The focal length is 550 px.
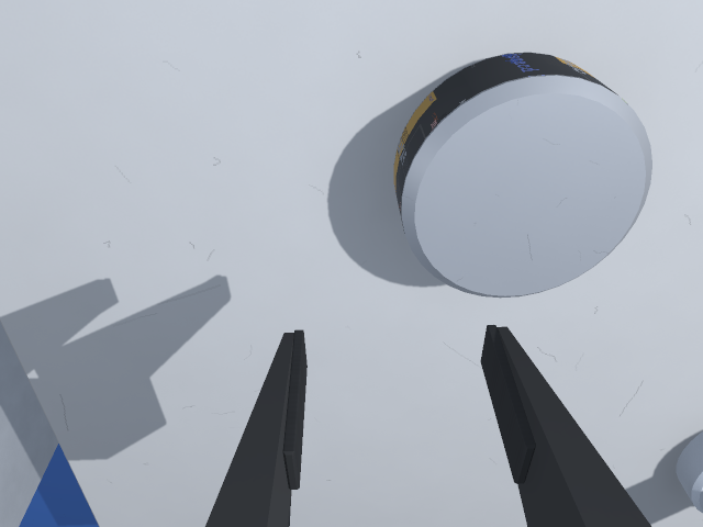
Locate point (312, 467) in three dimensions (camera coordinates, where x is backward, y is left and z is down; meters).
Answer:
(-0.321, 0.023, 0.120)

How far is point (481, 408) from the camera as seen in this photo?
29.6 cm

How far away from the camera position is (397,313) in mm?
255

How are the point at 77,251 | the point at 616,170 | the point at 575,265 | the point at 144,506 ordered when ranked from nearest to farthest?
1. the point at 616,170
2. the point at 575,265
3. the point at 77,251
4. the point at 144,506

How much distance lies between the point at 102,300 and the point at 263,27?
140mm

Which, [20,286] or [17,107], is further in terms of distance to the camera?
[20,286]

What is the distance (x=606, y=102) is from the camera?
165 millimetres

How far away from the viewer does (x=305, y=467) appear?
0.32m

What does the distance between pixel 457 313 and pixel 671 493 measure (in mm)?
221

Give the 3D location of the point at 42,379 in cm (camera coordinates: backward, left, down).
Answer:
(-27.1, 15.4, 5.8)

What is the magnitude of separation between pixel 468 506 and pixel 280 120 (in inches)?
10.92

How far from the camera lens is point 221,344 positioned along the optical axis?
10.32 inches

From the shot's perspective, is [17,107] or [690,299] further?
[690,299]

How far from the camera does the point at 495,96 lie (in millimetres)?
164

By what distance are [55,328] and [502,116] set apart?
0.709 feet

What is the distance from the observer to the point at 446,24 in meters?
0.18

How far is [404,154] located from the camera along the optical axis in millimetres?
189
